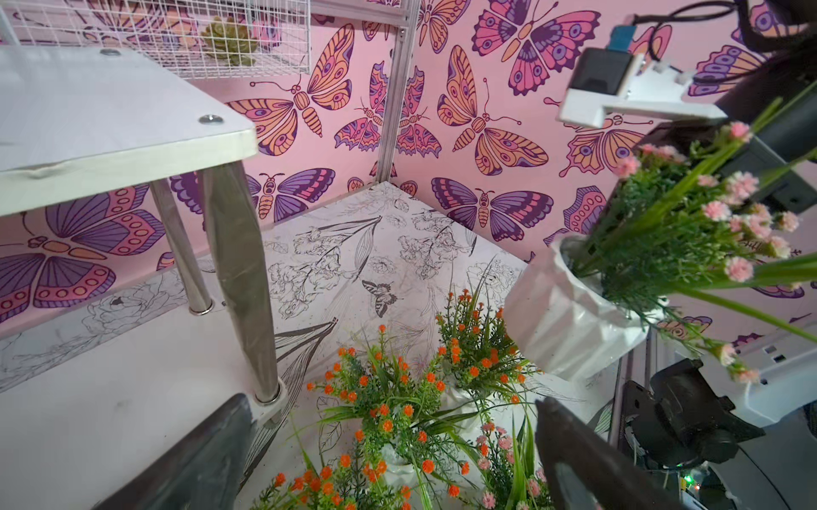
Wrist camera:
[INFO] TCP lateral offset to the orange plants located at <398, 398>: right by 3 millimetres
[INFO] range to the orange plants located at <398, 398>: 255 millimetres
